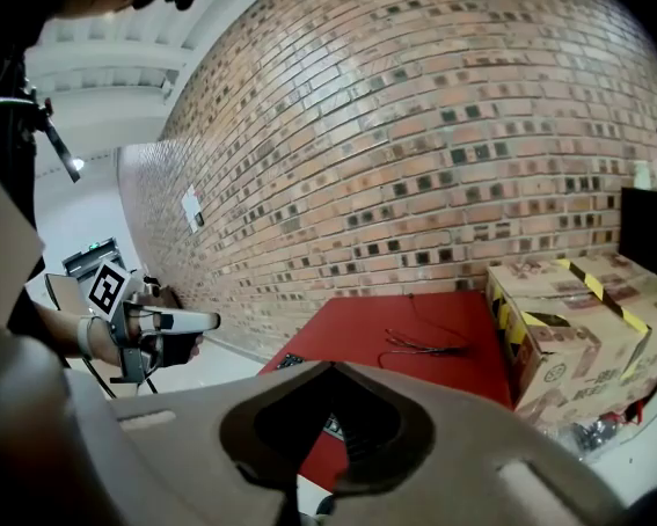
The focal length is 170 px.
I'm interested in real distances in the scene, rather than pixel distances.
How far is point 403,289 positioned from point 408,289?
0.058 feet

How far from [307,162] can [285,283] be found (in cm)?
60.0

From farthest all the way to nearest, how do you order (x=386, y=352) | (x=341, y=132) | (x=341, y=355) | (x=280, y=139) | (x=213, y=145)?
1. (x=213, y=145)
2. (x=280, y=139)
3. (x=341, y=132)
4. (x=341, y=355)
5. (x=386, y=352)

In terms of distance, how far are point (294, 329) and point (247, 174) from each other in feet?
3.040

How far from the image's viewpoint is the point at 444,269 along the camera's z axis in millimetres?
533

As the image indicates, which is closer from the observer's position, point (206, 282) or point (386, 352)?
point (386, 352)

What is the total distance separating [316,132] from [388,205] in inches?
14.68

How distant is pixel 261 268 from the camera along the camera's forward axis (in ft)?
3.237

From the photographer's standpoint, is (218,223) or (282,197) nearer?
(282,197)

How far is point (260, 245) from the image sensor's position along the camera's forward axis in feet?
3.004

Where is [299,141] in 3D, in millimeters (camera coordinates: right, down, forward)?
(-113, -467, 606)

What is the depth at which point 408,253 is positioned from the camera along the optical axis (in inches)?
22.73

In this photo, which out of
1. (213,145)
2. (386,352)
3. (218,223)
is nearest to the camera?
(386,352)

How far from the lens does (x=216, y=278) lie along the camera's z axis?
1.346 m

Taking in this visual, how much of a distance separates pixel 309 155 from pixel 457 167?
49.9cm

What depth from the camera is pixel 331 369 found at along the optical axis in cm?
9.4

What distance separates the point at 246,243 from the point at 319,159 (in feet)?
2.085

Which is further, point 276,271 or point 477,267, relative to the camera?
point 276,271

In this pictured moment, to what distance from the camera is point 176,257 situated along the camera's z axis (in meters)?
1.723

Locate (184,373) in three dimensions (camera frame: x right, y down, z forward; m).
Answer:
(-2.015, 1.488, 1.763)

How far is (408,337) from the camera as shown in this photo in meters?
0.412

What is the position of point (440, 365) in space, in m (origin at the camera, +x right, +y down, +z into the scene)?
(0.239, 0.215, 0.296)

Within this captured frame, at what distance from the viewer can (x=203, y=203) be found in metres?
1.049
